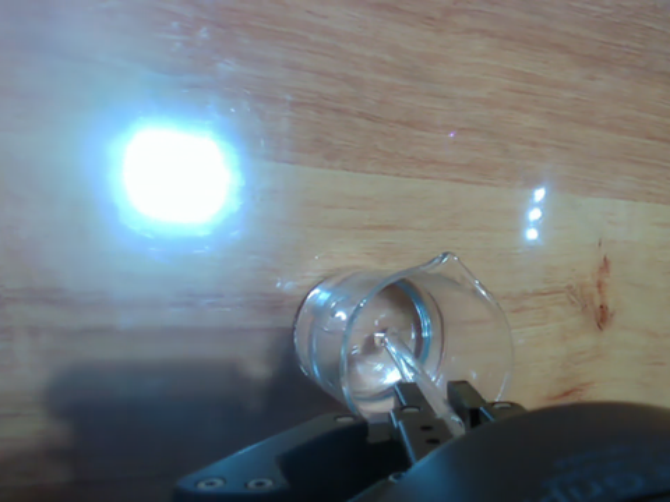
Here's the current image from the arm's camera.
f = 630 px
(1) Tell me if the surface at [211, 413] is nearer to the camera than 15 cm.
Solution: no
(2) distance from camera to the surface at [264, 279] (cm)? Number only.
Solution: 37.9
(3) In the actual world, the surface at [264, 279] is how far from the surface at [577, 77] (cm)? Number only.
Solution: 26.0
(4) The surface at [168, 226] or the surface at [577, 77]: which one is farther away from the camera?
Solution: surface at [577, 77]
